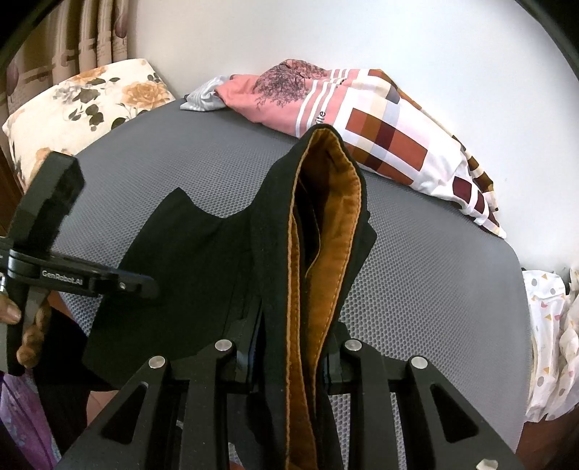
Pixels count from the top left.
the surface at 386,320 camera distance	26 cm
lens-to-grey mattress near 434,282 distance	30 cm
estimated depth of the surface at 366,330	25 cm
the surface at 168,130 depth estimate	44 cm
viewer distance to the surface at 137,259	23 cm
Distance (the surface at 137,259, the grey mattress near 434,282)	43 cm
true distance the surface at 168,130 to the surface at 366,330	58 cm
